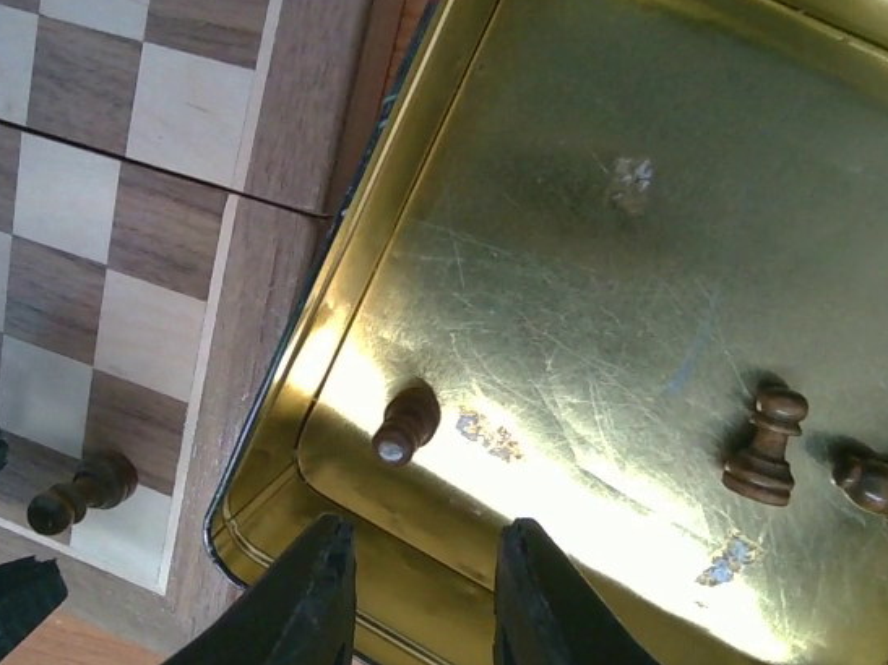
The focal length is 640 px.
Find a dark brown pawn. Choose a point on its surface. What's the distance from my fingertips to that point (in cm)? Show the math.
Where the fingertips would meet: pixel (432, 542), depth ~ 9.6 cm
Dark brown pawn: pixel (757, 471), depth ~ 15.1 cm
Ahead = object depth - fingertip depth = 15.1 - 9.6 = 5.5 cm
Right of the fingertips ~ 7.9 cm
Down from the fingertips ~ 0.2 cm
Total distance = sqrt(ahead**2 + right**2 + down**2) = sqrt(5.5**2 + 7.9**2 + 0.2**2) = 9.6 cm
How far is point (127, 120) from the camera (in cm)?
16.0
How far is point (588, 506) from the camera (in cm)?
17.5
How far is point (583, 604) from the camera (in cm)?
6.5
